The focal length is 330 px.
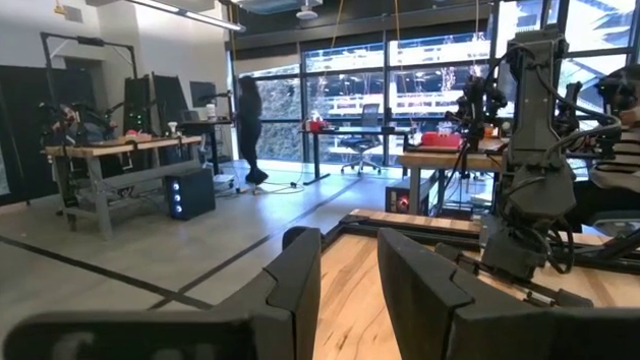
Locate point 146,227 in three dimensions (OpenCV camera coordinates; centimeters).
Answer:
(-180.2, 49.2, 340.4)

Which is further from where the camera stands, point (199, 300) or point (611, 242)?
point (199, 300)

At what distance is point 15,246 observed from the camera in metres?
2.979

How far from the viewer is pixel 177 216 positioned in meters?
3.578

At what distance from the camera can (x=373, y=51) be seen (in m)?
4.617

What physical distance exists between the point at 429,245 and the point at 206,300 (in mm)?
1781

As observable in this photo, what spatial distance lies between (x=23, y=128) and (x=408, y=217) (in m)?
4.909

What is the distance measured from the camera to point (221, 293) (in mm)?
2155

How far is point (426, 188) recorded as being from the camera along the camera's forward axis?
2.517m

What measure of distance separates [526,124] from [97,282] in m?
2.762

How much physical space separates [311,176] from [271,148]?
2.947ft

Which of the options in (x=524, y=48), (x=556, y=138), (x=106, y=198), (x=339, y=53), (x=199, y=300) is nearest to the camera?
(x=556, y=138)

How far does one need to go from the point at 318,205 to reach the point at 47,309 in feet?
8.327

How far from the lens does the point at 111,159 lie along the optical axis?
3.321m

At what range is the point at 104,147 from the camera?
2.930m

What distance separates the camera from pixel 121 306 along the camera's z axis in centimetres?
202.0

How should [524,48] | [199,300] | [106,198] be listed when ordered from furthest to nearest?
[106,198] > [199,300] > [524,48]

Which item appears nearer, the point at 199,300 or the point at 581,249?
the point at 581,249

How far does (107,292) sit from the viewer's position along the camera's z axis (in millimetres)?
2182

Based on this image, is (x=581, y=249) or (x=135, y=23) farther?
(x=135, y=23)

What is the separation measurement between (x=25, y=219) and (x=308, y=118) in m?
3.778

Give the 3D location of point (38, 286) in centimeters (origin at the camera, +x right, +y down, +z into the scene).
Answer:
(-196.7, 74.3, 228.3)

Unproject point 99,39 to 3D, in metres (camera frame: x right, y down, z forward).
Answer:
(-2.848, -1.817, 4.243)
